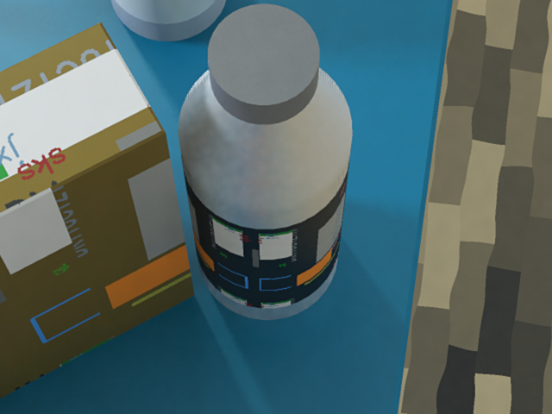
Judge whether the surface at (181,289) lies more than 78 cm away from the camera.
nope
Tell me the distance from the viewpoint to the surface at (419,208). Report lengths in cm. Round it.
57 cm
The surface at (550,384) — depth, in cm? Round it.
140 cm
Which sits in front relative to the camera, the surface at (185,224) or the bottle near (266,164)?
the bottle near (266,164)
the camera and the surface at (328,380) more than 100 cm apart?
nope
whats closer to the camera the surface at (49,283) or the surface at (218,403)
the surface at (49,283)
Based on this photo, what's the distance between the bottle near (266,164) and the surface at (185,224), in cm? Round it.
14 cm
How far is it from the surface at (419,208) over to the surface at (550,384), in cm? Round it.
88 cm
